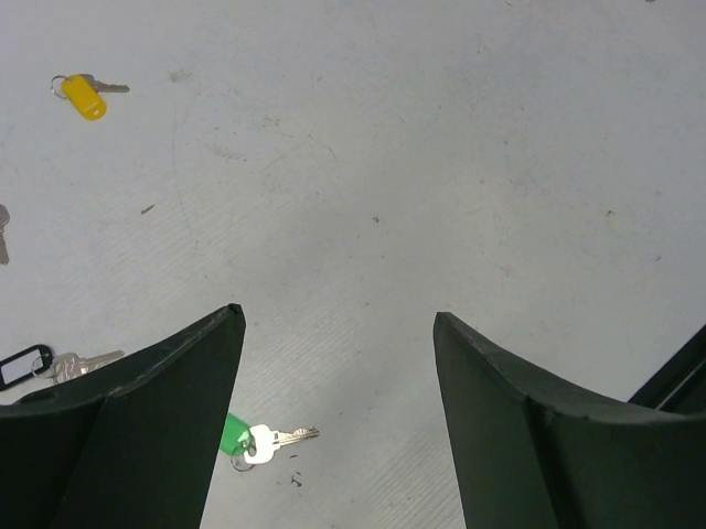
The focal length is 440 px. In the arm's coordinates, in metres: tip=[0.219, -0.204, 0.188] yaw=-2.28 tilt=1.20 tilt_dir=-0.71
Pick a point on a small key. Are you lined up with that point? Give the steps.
Small key: at (268, 441)
Where the gripper would land if lowered vertically: (343, 367)
Gap right in the picture ≈ -0.051 m
Gap up in the picture ≈ -0.051 m
Picture right, in the arm's axes = (cos(yaw), sin(yaw)) = (cos(-2.28), sin(-2.28)) = (-0.651, -0.759)
Picture up, in the arm's axes = (-sin(yaw), cos(yaw)) = (0.759, -0.651)
Move = gap right × picture right + gap up × picture up = -0.051 × (-0.651, -0.759) + (-0.051) × (0.759, -0.651) = (-0.006, 0.072) m
Target = tip + move = (0.219, -0.204) + (-0.006, 0.072) = (0.213, -0.132) m
Length of the move = √((-0.006)² + 0.072²) = 0.072 m
Lined up (within 0.02 m)? 0.072 ≥ 0.02, so no
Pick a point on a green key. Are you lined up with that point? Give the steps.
Green key: at (236, 440)
Where the gripper would land if lowered vertically: (343, 367)
Gap right in the picture ≈ -0.072 m
Gap up in the picture ≈ -0.051 m
Picture right, in the arm's axes = (cos(yaw), sin(yaw)) = (cos(-2.28), sin(-2.28)) = (-0.651, -0.759)
Picture up, in the arm's axes = (-sin(yaw), cos(yaw)) = (0.759, -0.651)
Move = gap right × picture right + gap up × picture up = -0.072 × (-0.651, -0.759) + (-0.051) × (0.759, -0.651) = (0.008, 0.088) m
Target = tip + move = (0.219, -0.204) + (0.008, 0.088) = (0.227, -0.116) m
Length of the move = √(0.008² + 0.088²) = 0.088 m
Lined up (within 0.02 m)? 0.088 ≥ 0.02, so no
